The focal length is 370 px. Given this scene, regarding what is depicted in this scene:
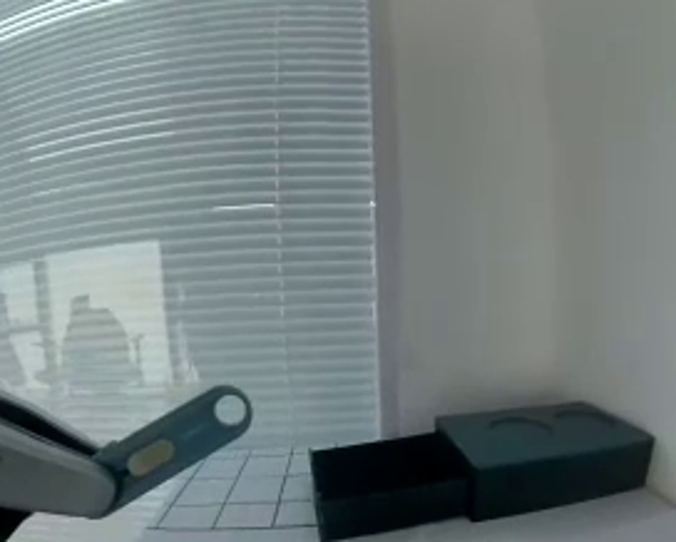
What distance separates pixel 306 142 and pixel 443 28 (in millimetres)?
295

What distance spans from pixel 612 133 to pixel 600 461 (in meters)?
0.414

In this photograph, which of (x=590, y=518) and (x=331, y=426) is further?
(x=331, y=426)

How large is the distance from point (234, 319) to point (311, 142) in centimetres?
29.6

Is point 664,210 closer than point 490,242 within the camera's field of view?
Yes

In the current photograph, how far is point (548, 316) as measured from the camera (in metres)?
0.551

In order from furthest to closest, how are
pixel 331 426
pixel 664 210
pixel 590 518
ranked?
1. pixel 331 426
2. pixel 664 210
3. pixel 590 518

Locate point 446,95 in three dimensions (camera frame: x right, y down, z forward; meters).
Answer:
(0.162, -0.280, 0.578)

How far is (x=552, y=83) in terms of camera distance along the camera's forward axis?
0.561 m

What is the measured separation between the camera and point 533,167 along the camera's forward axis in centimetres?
57.1

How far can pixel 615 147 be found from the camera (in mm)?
426

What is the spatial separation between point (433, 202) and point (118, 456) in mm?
517

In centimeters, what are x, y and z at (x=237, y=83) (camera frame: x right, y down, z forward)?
(-16.0, -30.5, 60.2)

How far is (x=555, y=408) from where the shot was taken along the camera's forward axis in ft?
1.426

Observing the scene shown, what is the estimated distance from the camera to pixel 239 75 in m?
0.602

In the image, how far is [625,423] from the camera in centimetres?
35.6

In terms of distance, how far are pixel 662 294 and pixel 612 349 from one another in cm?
10.8

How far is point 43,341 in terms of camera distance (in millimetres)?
558

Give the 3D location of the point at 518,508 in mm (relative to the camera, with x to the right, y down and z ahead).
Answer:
(184, 233, 301)

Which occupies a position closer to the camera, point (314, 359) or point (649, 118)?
point (649, 118)

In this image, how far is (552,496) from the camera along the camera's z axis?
0.303 m

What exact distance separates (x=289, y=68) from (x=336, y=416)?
1.841 feet

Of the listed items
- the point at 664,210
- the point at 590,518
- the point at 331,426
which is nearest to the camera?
the point at 590,518
